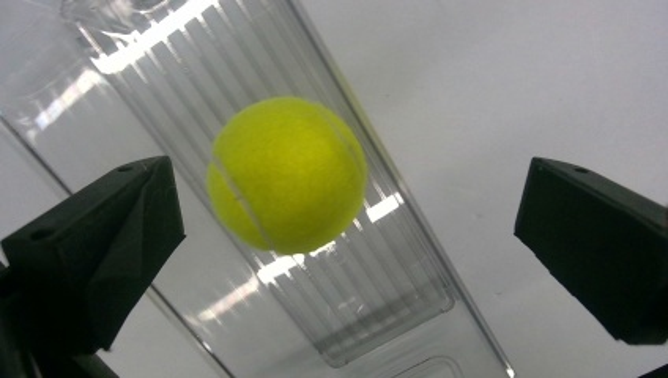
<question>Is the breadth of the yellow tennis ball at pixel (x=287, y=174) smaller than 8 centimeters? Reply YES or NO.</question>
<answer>YES</answer>
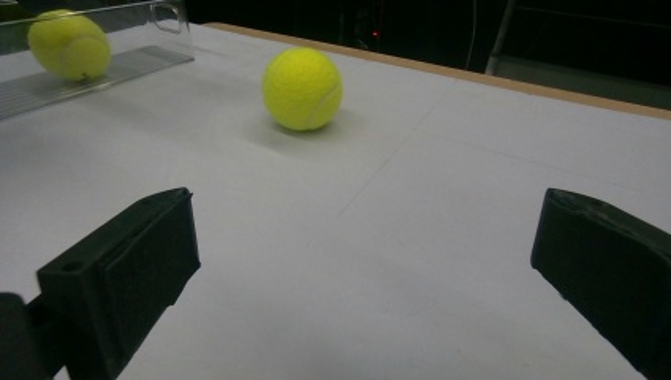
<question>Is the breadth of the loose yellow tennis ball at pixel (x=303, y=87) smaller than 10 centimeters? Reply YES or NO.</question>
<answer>YES</answer>
